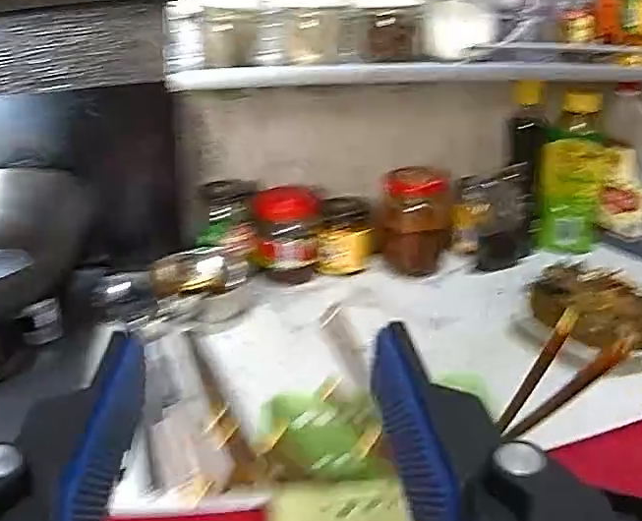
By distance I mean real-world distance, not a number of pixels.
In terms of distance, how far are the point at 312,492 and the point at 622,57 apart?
70.0 cm

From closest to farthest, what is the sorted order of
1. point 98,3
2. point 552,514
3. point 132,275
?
point 552,514 → point 98,3 → point 132,275

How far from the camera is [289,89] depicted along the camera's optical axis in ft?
2.48

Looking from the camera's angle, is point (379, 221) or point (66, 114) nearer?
point (66, 114)

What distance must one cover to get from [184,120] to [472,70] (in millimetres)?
363

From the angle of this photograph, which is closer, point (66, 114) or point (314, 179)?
point (66, 114)

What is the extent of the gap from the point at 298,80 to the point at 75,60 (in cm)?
29.0

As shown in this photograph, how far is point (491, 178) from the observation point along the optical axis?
809 mm

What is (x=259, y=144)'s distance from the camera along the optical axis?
30.62 inches

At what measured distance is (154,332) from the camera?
673 mm

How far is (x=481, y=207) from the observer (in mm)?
813

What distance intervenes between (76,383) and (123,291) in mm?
170

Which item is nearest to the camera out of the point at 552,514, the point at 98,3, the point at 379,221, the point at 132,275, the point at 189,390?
the point at 552,514

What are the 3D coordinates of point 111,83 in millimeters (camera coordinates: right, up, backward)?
(-259, 219, -700)

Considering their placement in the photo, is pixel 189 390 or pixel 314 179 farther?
pixel 314 179

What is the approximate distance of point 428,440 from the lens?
0.09m

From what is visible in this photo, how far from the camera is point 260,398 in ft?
1.92

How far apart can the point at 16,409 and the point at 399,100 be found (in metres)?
0.60

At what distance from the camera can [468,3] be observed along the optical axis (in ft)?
2.15

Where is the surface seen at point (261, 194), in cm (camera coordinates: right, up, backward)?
(-7.8, 8.6, -78.2)

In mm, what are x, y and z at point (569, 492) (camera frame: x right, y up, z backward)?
(35, -33, -76)

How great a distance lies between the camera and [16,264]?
25.63 inches

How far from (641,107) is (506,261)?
315 millimetres
